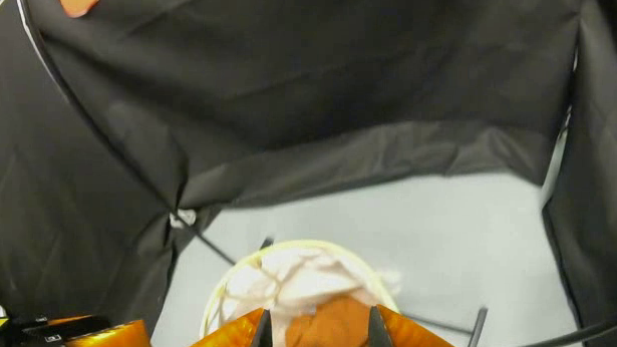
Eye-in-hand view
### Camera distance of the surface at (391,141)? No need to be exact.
approx. 0.98 m

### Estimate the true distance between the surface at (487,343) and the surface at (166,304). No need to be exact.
approx. 1.36 m

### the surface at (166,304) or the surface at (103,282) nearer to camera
the surface at (103,282)

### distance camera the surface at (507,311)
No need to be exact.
approx. 0.70 m

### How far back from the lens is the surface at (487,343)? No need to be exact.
approx. 0.66 m

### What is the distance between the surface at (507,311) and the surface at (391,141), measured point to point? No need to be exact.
approx. 0.75 m

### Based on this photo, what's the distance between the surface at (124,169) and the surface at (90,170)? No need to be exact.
approx. 0.12 m

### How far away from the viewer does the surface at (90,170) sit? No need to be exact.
approx. 0.76 m

